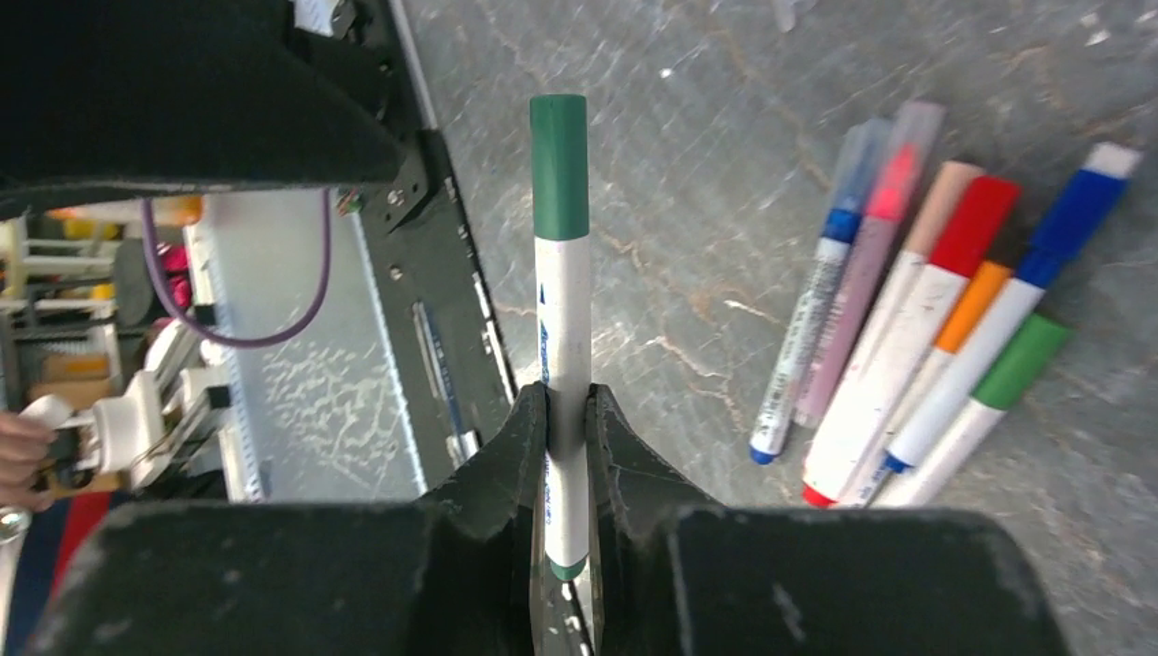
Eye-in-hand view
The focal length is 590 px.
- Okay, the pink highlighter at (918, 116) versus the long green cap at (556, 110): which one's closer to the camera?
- the long green cap
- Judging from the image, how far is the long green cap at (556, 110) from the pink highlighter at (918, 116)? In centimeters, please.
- About 13.8 centimeters, straight-line.
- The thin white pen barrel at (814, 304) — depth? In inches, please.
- Looks like 8.5 inches.
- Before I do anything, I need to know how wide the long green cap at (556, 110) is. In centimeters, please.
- Something like 1.1 centimeters.
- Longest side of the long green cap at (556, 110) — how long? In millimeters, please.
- Around 30 millimeters long.
